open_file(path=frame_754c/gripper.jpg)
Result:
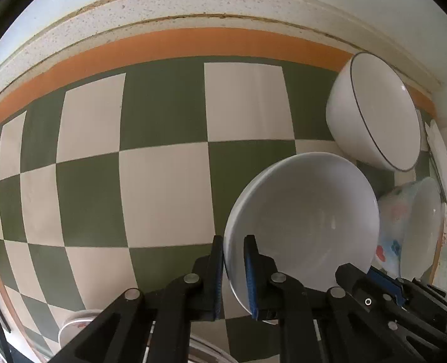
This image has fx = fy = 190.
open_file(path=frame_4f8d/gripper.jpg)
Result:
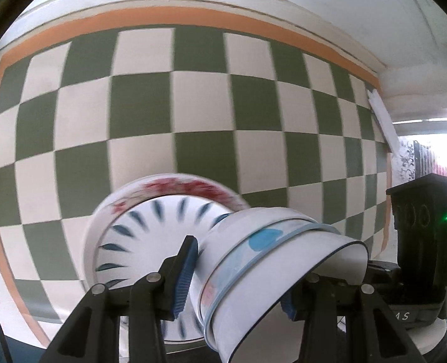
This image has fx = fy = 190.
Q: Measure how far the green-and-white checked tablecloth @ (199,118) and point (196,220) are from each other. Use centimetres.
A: 11.8 cm.
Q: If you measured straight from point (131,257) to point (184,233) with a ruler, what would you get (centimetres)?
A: 6.5 cm.
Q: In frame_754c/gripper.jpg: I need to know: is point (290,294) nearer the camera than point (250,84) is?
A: Yes.
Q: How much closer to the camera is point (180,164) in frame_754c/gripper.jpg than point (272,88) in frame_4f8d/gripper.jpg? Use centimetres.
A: 9.6 cm.
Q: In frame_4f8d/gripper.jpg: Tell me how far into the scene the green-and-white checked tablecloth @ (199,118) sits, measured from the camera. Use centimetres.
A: 22.0 cm.
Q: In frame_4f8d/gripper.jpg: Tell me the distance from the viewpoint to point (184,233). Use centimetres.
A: 19.7 cm.
